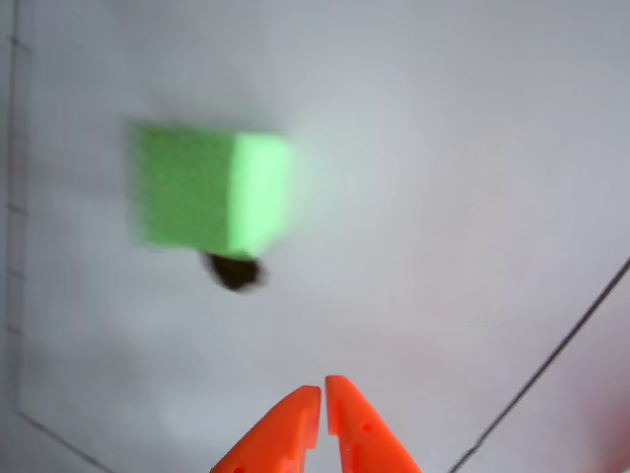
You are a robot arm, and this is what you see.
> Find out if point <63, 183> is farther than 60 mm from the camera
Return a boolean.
true
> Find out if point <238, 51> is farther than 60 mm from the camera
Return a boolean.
true
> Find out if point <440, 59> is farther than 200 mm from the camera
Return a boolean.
false
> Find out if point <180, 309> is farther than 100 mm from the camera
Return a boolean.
true
